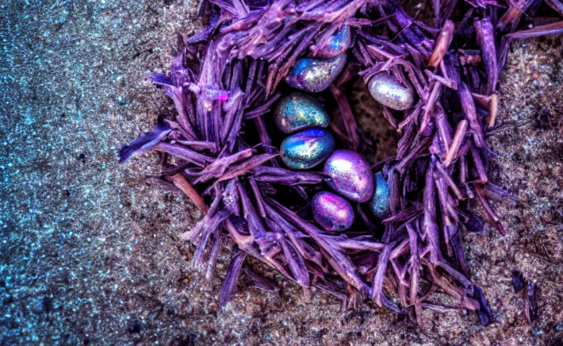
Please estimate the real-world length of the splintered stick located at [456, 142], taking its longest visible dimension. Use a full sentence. The estimate for the length of the splintered stick located at [456, 142] is 1.7 centimeters.
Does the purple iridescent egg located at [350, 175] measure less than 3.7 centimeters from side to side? yes
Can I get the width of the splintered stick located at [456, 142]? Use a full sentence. In reality, the splintered stick located at [456, 142] is 0.3 centimeters wide.
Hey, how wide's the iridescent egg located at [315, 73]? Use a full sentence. The true width of the iridescent egg located at [315, 73] is 1.2 centimeters.
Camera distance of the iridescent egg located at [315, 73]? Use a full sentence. Relative to the camera, the iridescent egg located at [315, 73] sits at a depth of 17.3 centimeters.
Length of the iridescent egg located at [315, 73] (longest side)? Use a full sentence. The longest side of the iridescent egg located at [315, 73] is approximately 2.2 centimeters.
